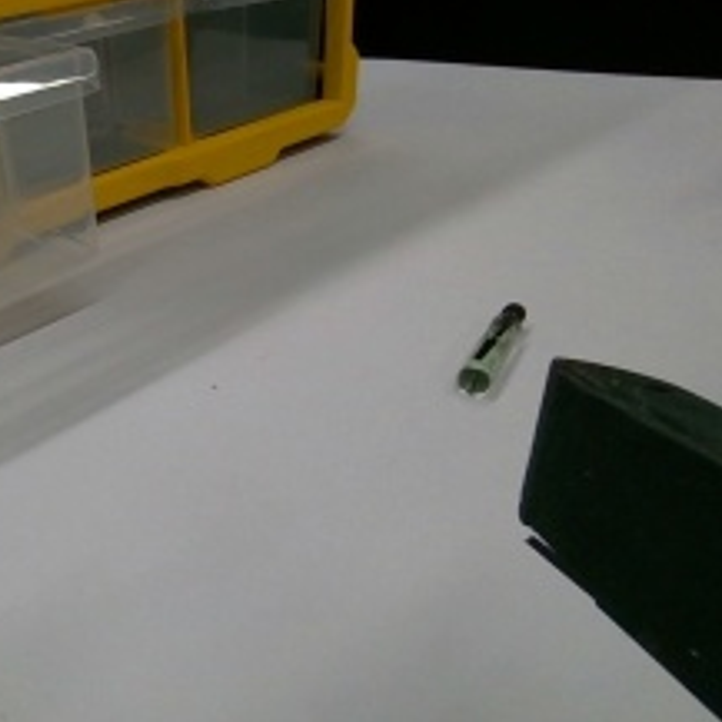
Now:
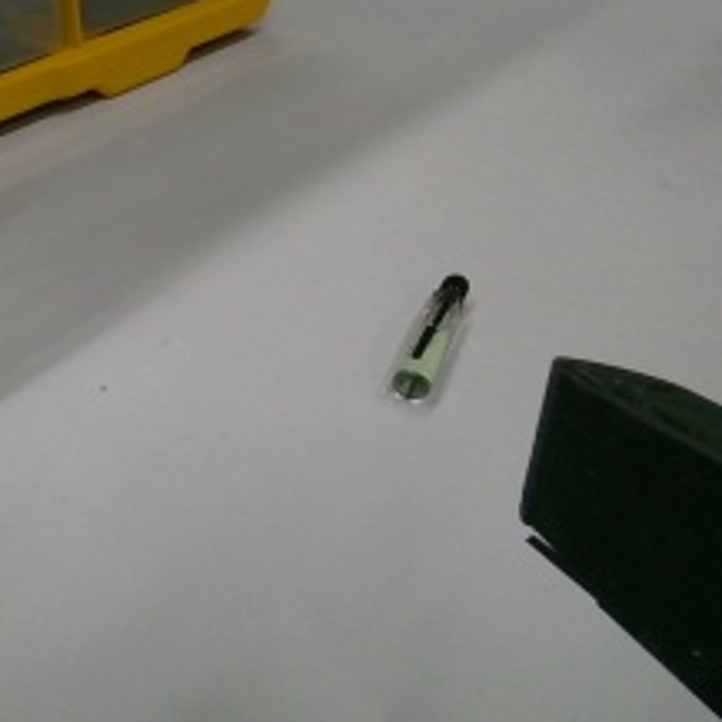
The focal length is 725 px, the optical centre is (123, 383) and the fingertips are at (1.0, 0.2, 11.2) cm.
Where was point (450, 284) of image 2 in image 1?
[509, 311]
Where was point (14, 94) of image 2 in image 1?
[135, 181]
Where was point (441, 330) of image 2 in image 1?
[500, 342]
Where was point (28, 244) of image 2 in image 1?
[149, 290]
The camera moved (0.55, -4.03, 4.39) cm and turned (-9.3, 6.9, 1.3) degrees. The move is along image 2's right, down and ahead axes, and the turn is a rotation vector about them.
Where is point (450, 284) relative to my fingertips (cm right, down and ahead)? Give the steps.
In image 1: (509, 311)
Lens distortion: small
With the camera's turn undone = (509, 311) rotated by (9.3, -6.9, -1.3) degrees = (410, 189)
Shift in y = 189 - 284 = -95 px
Pixels from centre = 189 - 383 = -194 px
Depth = (focal length · move down - pixels from centre · move ahead) / shift = (725 · (-4.03) - (-194) · 4.39) / (-95) = (-2921.75 - (-851.66)) / (-95) = -2070.09 / (-95) = 21.8 cm
Right of the camera = (x - centre x) · depth / focal length = (450 - 123) · 21.8 / 725 = 9.8 cm
Down from the camera = (y - centre y) · depth / focal length = (284 - 383) · 21.8 / 725 = -3.0 cm
From the fingertips = (right, down, depth) - fingertips = (9.8, -3.0, 21.8) - (1.0, 0.2, 11.2) = (8.8, -3.2, 10.6) cm
Between the fingers? no
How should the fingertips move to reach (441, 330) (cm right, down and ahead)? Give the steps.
In image 1: (500, 342)
Lens distortion: small
With the camera's turn undone = (500, 342) rotated by (9.3, -6.9, -1.3) degrees = (400, 220)
Shift in y = 220 - 330 = -110 px
Pixels from centre = 220 - 383 = -163 px
Depth = (focal length · move down - pixels from centre · move ahead) / shift = (725 · (-4.03) - (-163) · 4.39) / (-110) = (-2921.75 - (-715.57)) / (-110) = -2206.18 / (-110) = 20.1 cm
Right of the camera = (x - centre x) · depth / focal length = (441 - 123) · 20.1 / 725 = 8.8 cm
Down from the camera = (y - centre y) · depth / focal length = (330 - 383) · 20.1 / 725 = -1.5 cm
From the fingertips = (right, down, depth) - fingertips = (8.8, -1.5, 20.1) - (1.0, 0.2, 11.2) = (7.8, -1.7, 8.9) cm
Between the fingers? no
